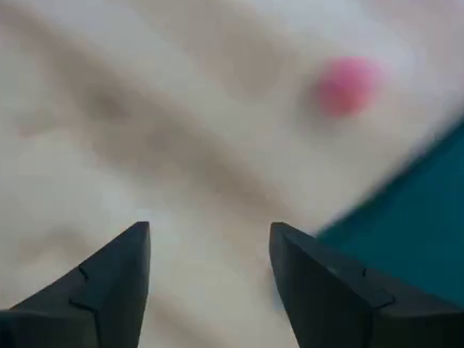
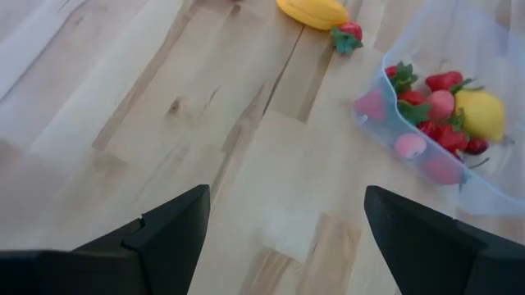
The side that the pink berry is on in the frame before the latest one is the right.
